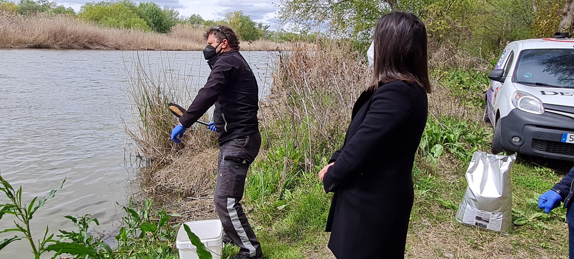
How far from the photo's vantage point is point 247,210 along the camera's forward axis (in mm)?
4739

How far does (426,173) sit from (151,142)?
434cm

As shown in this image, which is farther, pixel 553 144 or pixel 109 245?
pixel 553 144

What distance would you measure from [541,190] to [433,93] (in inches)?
103

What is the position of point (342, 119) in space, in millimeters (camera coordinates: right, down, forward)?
(670, -110, 5441)

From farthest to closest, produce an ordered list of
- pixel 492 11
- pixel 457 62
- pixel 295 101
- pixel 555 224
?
pixel 492 11, pixel 457 62, pixel 295 101, pixel 555 224

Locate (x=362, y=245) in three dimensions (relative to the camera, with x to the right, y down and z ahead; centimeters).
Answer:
(35, 55, 204)

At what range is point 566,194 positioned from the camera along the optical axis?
2.15 meters

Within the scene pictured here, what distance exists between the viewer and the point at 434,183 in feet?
16.0

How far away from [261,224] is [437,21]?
39.0ft

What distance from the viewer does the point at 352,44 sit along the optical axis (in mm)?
9910

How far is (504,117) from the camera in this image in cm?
572

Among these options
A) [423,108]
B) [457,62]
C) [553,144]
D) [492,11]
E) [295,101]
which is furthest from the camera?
[492,11]

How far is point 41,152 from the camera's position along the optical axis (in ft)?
24.2

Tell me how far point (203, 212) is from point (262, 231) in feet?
3.13

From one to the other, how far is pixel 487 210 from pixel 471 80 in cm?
847

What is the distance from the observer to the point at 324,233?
157 inches

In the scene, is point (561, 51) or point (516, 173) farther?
point (561, 51)

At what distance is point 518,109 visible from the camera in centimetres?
559

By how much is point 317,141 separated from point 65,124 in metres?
6.65

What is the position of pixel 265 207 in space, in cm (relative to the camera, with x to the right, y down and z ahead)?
(-24, 84, 456)

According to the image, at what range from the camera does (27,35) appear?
76.9 ft

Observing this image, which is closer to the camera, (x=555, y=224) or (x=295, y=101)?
(x=555, y=224)
